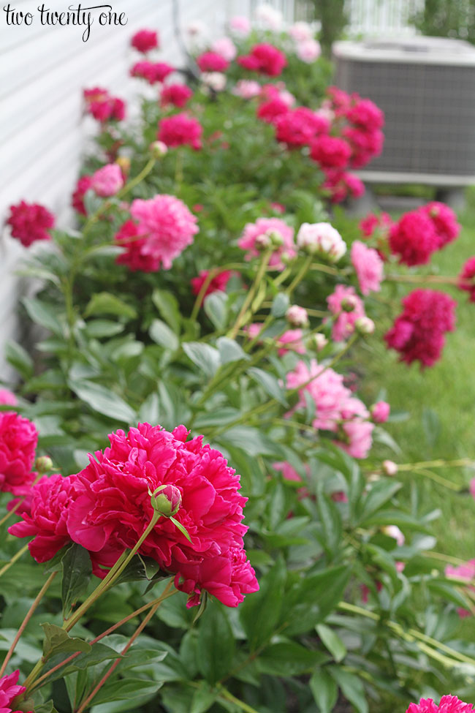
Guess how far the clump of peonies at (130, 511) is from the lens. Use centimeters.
102.9 cm
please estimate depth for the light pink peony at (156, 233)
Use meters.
1.900 m
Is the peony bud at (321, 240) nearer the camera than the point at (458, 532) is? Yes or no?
yes
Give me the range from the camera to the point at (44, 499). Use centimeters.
108.8 cm
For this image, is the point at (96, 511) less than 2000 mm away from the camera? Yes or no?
yes
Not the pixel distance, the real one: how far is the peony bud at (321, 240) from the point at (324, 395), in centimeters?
23.2 cm
